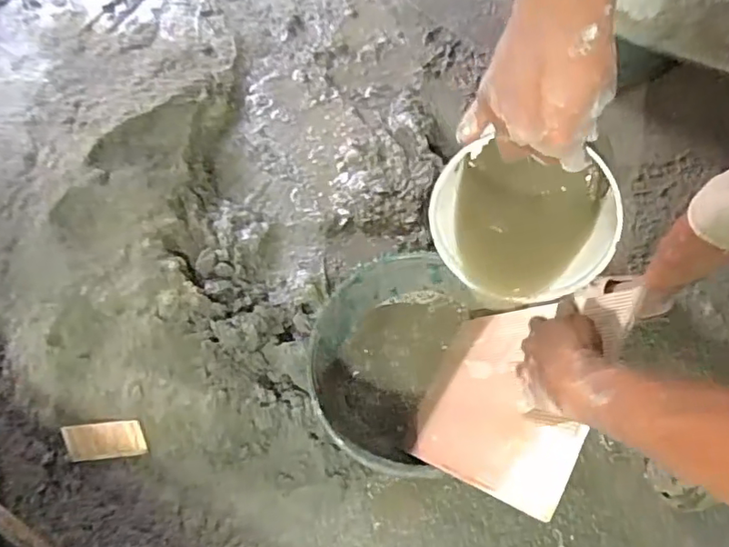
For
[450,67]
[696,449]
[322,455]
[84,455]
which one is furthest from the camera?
[450,67]

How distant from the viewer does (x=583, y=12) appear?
1.044ft

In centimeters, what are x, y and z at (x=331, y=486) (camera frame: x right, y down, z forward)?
(-6.2, 41.5, 105.0)

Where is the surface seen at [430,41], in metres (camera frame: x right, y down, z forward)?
(0.158, -0.529, 1.319)

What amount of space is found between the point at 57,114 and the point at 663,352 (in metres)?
1.426

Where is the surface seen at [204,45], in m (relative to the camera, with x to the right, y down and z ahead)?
(-0.362, -0.524, 1.397)

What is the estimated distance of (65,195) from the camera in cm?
117.3

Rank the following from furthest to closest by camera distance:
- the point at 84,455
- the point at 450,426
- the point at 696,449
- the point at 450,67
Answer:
the point at 450,67 → the point at 84,455 → the point at 450,426 → the point at 696,449

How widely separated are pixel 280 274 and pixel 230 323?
160 mm

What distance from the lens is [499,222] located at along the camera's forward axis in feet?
1.720

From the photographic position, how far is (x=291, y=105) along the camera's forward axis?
4.338ft

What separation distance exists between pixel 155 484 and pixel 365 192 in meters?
0.727

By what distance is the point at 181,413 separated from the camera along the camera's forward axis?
1.078 meters

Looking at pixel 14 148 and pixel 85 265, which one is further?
pixel 14 148

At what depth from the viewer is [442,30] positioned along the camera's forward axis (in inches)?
52.02

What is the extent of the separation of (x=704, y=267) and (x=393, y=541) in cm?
74.5

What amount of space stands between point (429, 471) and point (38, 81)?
1.307m

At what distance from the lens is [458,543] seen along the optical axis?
0.995 m

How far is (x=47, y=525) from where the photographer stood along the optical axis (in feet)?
3.703

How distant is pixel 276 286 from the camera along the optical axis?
116.2 centimetres

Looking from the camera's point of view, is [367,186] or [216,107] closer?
[367,186]

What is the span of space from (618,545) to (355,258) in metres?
0.770

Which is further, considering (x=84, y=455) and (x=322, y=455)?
(x=84, y=455)
